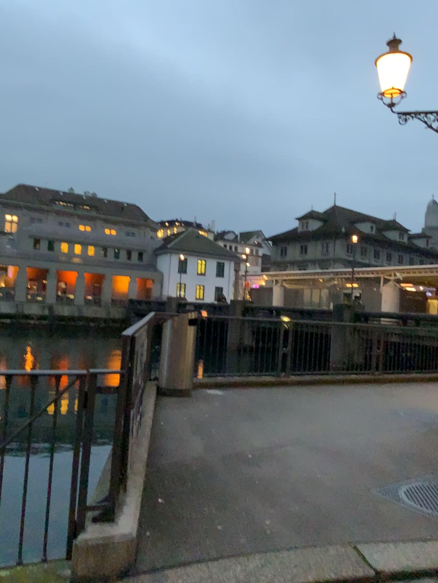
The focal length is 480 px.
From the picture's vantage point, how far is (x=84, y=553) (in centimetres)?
242

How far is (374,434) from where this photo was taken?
491 cm

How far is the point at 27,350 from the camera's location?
2.42 m

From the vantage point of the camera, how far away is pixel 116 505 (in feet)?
8.91

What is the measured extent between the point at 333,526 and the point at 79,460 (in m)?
1.65

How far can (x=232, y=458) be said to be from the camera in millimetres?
4094

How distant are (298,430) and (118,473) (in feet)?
8.68

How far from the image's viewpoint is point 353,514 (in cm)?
323

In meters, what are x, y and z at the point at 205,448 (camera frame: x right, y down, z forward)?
(-0.11, 1.45, 4.28)

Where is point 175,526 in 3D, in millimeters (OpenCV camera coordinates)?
(-256, 1454, 2916)

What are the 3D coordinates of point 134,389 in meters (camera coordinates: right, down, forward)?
(-0.48, 0.60, 2.76)

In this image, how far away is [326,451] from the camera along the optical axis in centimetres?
443

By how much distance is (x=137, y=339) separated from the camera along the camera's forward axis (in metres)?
2.70

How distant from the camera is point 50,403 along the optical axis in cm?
246

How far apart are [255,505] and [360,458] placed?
1.46 metres
